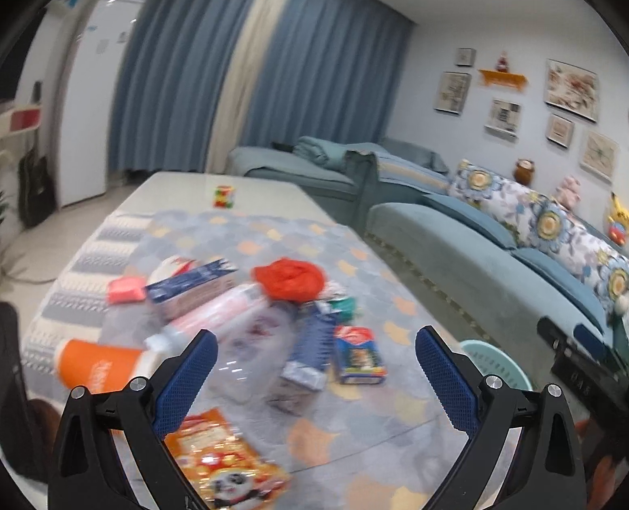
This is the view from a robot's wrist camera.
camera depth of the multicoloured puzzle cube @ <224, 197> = 2.2 ft
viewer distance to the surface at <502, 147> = 4.4 ft
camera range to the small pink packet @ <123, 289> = 0.9 ft
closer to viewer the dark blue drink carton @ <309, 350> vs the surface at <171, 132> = the dark blue drink carton @ <309, 350>
